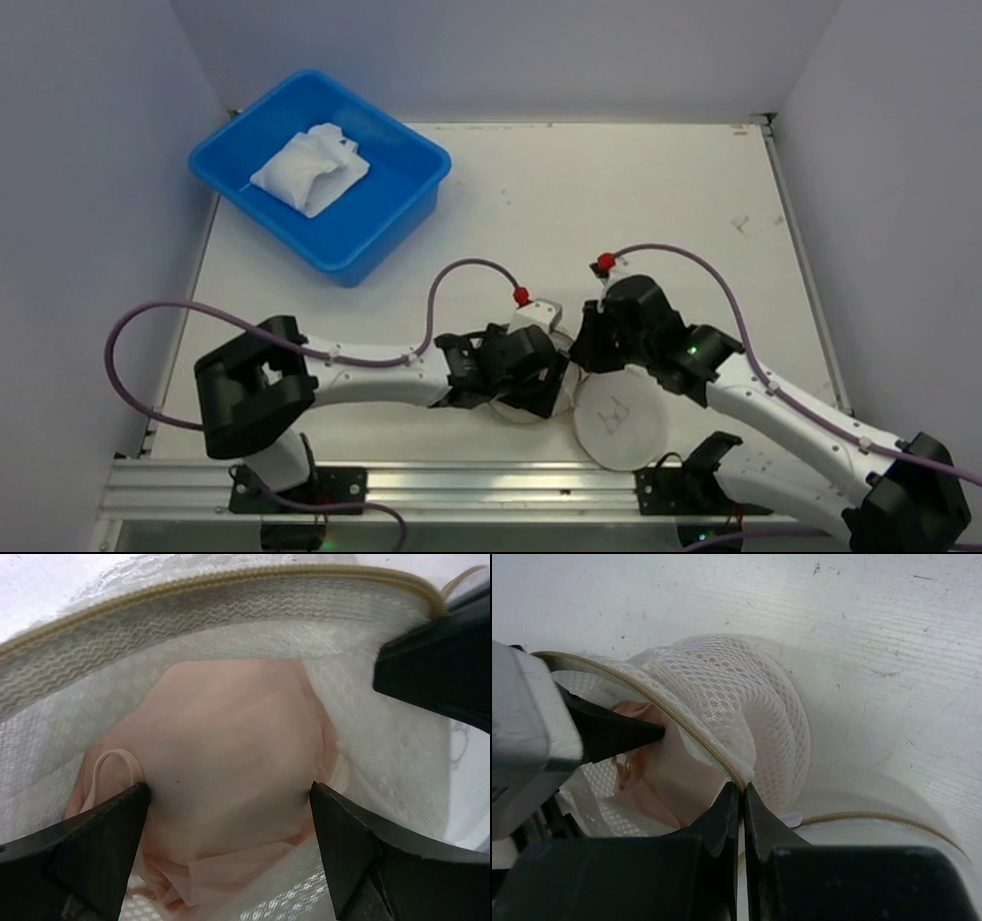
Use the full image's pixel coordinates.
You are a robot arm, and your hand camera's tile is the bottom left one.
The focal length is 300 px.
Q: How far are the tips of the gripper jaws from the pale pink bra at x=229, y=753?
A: ~2 centimetres.
